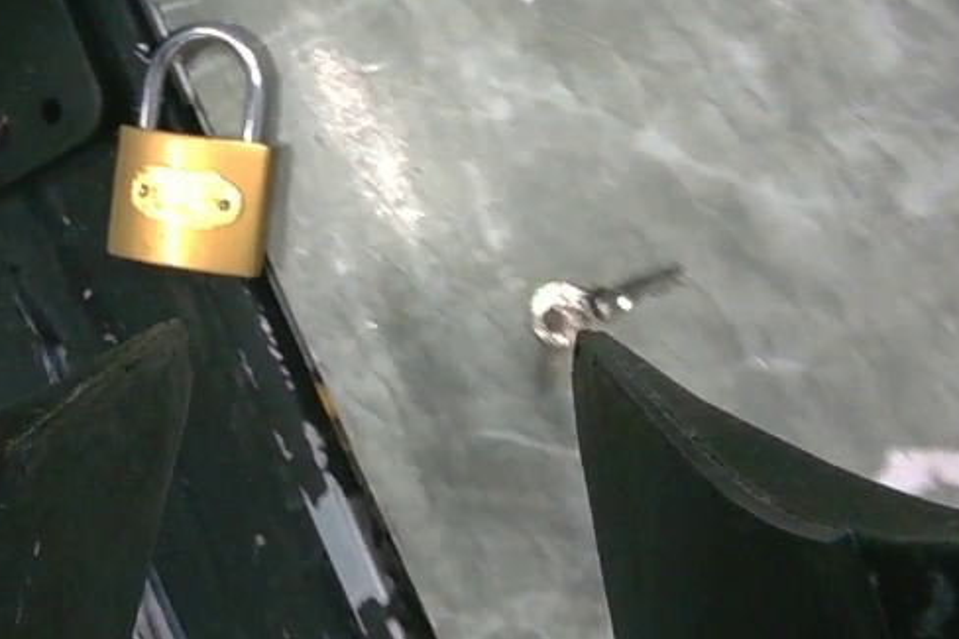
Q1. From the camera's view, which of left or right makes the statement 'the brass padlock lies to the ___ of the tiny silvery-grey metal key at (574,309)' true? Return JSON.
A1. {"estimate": "left"}

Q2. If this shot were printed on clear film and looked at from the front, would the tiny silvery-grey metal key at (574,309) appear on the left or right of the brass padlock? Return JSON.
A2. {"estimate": "right"}

